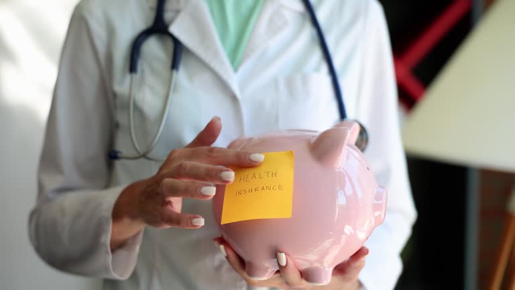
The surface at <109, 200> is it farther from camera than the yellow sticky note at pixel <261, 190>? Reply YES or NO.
YES

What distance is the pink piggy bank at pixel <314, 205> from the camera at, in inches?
Depth: 34.6in.

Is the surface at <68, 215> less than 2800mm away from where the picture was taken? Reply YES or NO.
YES

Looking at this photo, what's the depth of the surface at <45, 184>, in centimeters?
About 119.0cm from the camera.

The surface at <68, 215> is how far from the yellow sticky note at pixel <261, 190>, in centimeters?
Looks like 38.7cm.

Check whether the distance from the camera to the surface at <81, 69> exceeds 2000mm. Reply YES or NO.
NO

